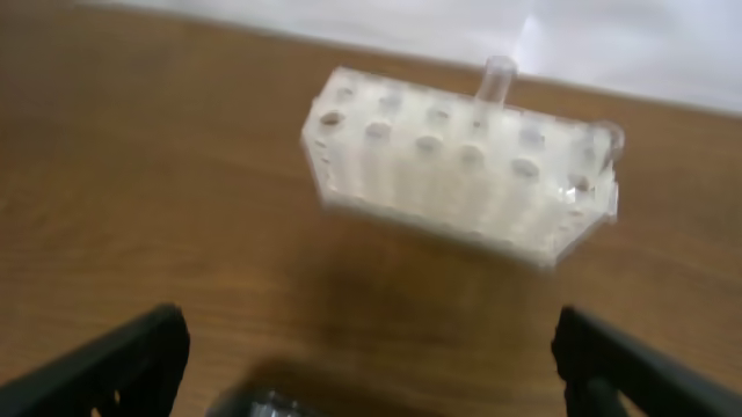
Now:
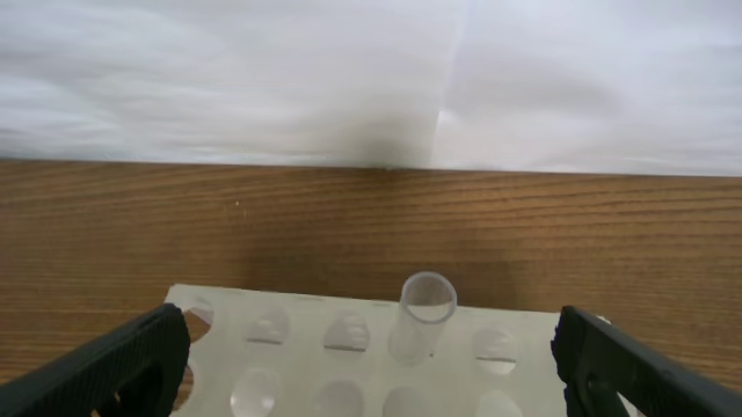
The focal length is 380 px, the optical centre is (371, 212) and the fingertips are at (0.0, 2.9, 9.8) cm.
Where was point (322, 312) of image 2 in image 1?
[425, 100]
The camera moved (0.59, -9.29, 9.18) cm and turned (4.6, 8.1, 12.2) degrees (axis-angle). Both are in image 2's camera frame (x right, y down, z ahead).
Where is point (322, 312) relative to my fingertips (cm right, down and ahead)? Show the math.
Same point in image 1: (425, 100)
Lens distortion: small
Without the rotation = (425, 100) rotated by (-4.6, -8.1, -12.2) degrees = (350, 130)
Parallax in y = 130 - 312 = -182 px
Pixels from centre = 130 - 212 = -82 px
Depth = (focal length * move down - pixels from centre * move ahead) / parallax = (380 * (-9.29) - (-82) * 9.18) / (-182) = (-3530.2 - (-752.76)) / (-182) = -2777.44 / (-182) = 15.3 cm
Right of the camera = (x - centre x) * depth / focal length = (322 - 371) * 15.3 / 380 = -2.0 cm
Down from the camera = (y - centre y) * depth / focal length = (312 - 212) * 15.3 / 380 = 4.0 cm
From the fingertips = (right, down, depth) - fingertips = (-2.0, 4.0, 15.3) - (0.0, 2.9, 9.8) = (-2.0, 1.1, 5.5) cm
Between the fingers? no
